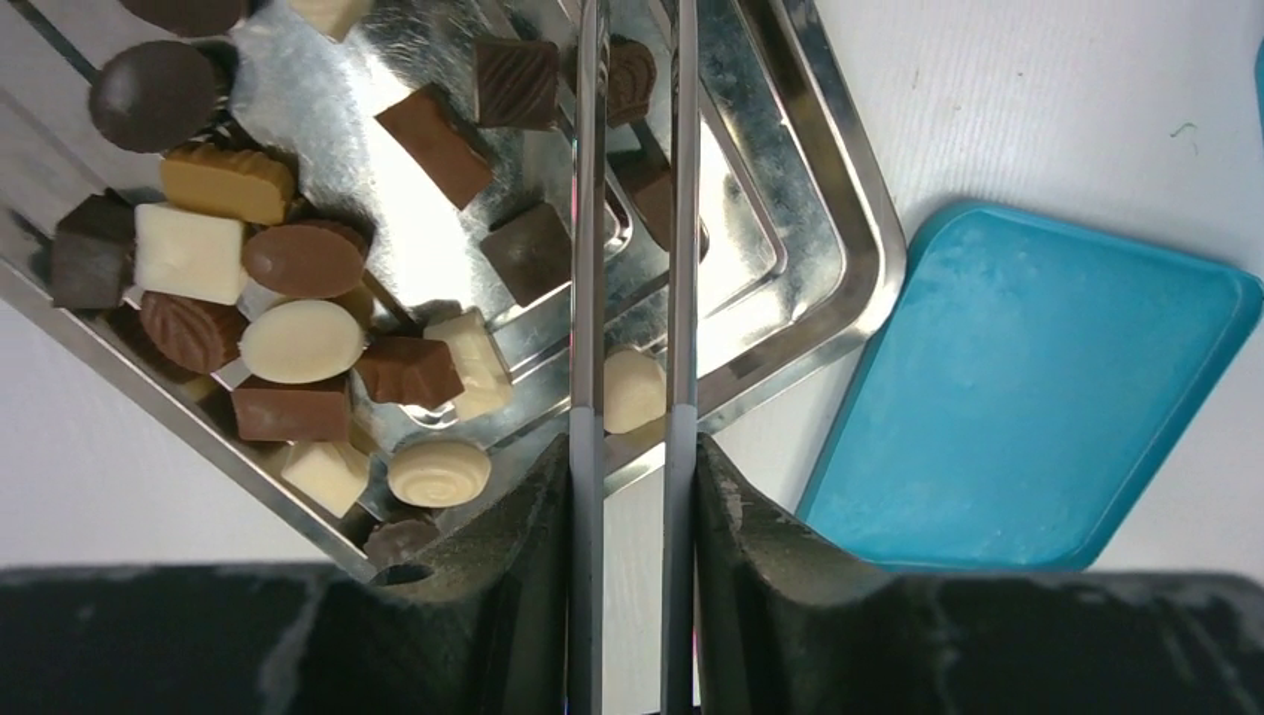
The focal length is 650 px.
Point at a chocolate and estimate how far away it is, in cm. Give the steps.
Pixel: (94, 245)
Endpoints: (87, 308), (98, 197)
Size in pixels = sqrt((98 - 87)**2 + (308 - 197)**2) = 112 px
Real size ~ 3.3 cm
Distance = focal length * real size / size in pixels = 650 * 3.3 / 112 = 19.2 cm
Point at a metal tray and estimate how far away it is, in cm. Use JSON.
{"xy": [801, 276], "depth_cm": 25.4}
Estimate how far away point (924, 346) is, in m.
0.276
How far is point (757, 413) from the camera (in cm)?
28.0
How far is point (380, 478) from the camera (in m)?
0.260
